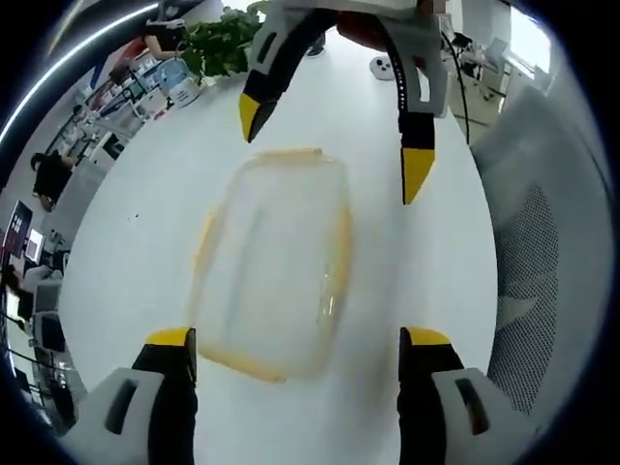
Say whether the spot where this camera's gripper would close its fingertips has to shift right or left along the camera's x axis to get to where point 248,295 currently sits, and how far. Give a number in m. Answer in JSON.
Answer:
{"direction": "left", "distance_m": 0.057}

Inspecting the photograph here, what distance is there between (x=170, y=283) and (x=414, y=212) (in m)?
0.319

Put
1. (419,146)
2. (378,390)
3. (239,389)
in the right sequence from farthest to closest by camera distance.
(239,389)
(378,390)
(419,146)

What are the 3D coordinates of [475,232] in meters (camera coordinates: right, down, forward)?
(0.195, -0.002, 0.177)

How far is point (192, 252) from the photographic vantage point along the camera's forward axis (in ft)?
0.795

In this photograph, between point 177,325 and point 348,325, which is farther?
point 177,325

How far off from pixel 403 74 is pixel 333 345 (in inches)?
8.32

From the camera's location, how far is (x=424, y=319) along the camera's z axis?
0.157 meters

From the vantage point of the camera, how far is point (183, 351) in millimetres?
71

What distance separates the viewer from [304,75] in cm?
42.7

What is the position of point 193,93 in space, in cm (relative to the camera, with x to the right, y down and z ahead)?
(-41.7, -52.4, 53.9)

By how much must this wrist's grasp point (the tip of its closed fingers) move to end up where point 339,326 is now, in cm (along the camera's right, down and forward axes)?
(3.3, 3.3, 4.7)

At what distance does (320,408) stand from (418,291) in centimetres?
14.5

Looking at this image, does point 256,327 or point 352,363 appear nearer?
point 352,363

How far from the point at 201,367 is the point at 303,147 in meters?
0.319

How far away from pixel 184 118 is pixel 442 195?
687 mm

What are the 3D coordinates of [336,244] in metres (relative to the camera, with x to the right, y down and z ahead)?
(0.031, 0.010, 0.208)

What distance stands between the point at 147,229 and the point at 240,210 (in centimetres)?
20.6

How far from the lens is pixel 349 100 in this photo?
12.84 inches

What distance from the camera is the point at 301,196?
0.243 m

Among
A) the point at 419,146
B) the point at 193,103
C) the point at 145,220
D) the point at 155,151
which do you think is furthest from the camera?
the point at 193,103

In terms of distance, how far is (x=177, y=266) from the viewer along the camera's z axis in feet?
0.781

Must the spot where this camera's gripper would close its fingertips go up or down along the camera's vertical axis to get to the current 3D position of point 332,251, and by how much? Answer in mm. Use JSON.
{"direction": "up", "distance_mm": 34}

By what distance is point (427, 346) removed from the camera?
75 millimetres

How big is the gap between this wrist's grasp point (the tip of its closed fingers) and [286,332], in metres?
0.070

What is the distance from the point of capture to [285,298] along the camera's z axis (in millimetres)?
193
